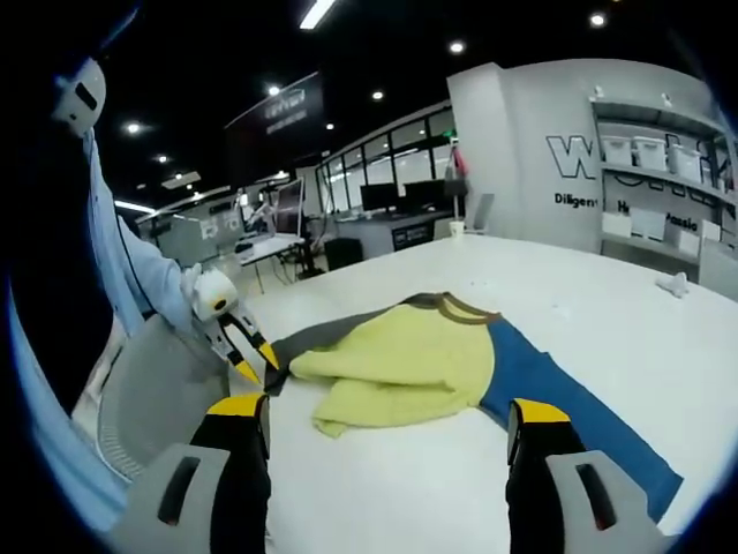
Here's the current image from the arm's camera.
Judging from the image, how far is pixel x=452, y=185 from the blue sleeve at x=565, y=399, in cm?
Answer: approx 275.2cm
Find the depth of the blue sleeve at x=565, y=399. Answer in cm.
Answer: 21.7cm or so.
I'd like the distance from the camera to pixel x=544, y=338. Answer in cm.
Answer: About 34.2cm.
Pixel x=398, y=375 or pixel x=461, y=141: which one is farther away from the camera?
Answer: My answer is pixel x=461, y=141.
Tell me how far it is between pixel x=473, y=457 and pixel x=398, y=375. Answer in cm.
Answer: My estimate is 14.8cm.
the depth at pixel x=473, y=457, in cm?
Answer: Approximately 19.1cm.
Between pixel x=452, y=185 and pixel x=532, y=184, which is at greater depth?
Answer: It would be pixel x=452, y=185.
